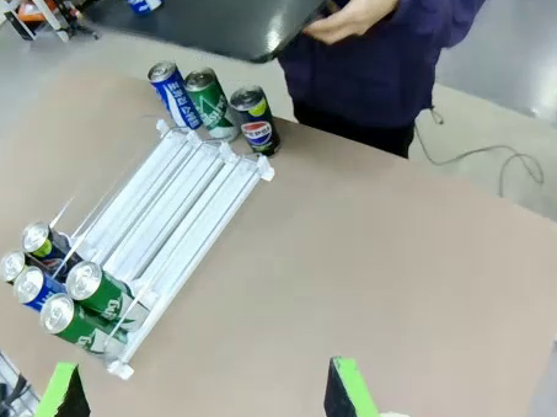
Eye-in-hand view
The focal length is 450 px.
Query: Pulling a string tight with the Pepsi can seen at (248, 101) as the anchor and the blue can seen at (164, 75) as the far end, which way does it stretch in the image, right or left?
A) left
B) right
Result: A
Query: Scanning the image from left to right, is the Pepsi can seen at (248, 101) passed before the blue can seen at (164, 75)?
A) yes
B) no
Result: B
